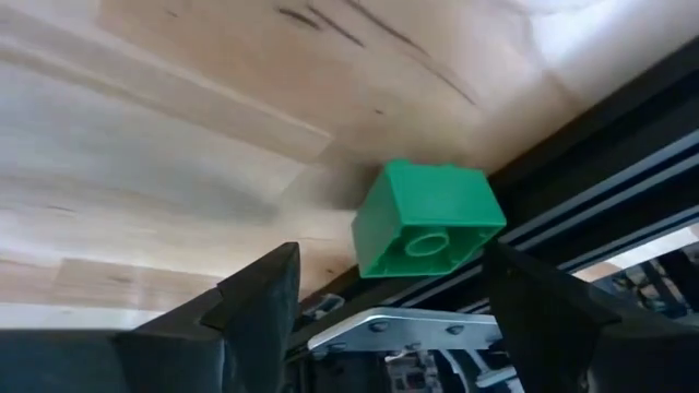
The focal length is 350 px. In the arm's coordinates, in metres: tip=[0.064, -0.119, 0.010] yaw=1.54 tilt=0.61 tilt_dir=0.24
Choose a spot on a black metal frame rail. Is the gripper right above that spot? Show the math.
Black metal frame rail: pixel (612, 187)
Spot straight below the gripper: (388, 258)
Offset right in the image ~ 0.065 m
Offset up in the image ~ 0.018 m
Image right, in the arm's axes = (cos(yaw), sin(yaw)) = (cos(1.54), sin(1.54)) = (0.031, 1.000)
Image up, in the arm's axes = (-sin(yaw), cos(yaw)) = (-1.000, 0.031)
Move = offset right * image right + offset up * image up = 0.065 * (0.031, 1.000) + 0.018 * (-1.000, 0.031) = (-0.016, 0.066) m
Target = tip + move = (0.064, -0.119) + (-0.016, 0.066) = (0.048, -0.053) m
Distance to move = sqrt((-0.016)**2 + 0.066**2) = 0.068 m
Lined up (within 0.02 m)? 0.068 >= 0.02, so no
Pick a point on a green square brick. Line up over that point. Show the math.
Green square brick: pixel (429, 218)
Spot straight below the gripper: (388, 258)
Offset right in the image ~ 0.009 m
Offset up in the image ~ 0.020 m
Image right, in the arm's axes = (cos(yaw), sin(yaw)) = (cos(1.54), sin(1.54)) = (0.031, 1.000)
Image up, in the arm's axes = (-sin(yaw), cos(yaw)) = (-1.000, 0.031)
Move = offset right * image right + offset up * image up = 0.009 * (0.031, 1.000) + 0.020 * (-1.000, 0.031) = (-0.020, 0.010) m
Target = tip + move = (0.064, -0.119) + (-0.020, 0.010) = (0.044, -0.109) m
Distance to move = sqrt((-0.020)**2 + 0.010**2) = 0.022 m
Lined up to begin with (within 0.02 m)? 0.022 >= 0.02, so no
